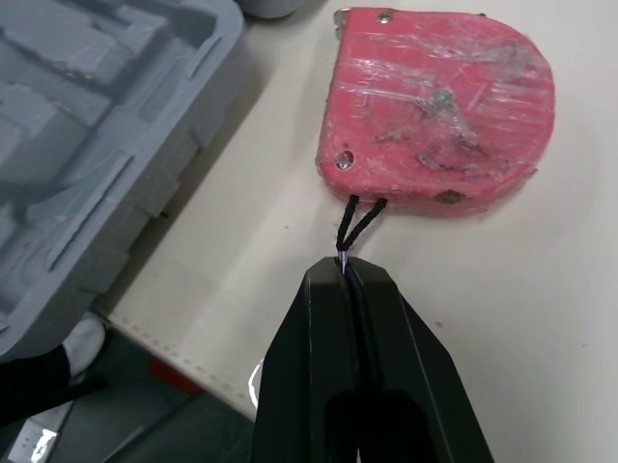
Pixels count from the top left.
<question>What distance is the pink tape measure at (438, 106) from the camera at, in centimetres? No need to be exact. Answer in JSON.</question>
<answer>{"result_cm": 10}</answer>
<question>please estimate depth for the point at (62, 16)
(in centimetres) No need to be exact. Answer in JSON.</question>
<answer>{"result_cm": 12}</answer>
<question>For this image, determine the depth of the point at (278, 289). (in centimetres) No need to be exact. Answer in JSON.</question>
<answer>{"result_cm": 10}</answer>
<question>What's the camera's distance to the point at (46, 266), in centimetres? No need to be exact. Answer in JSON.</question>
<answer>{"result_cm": 9}</answer>
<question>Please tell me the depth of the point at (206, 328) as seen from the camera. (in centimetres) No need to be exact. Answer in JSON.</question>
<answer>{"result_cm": 10}</answer>
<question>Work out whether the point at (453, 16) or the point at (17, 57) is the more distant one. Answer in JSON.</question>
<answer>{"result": "point at (17, 57)"}</answer>
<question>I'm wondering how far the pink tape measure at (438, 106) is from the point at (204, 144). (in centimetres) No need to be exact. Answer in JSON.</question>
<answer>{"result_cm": 7}</answer>
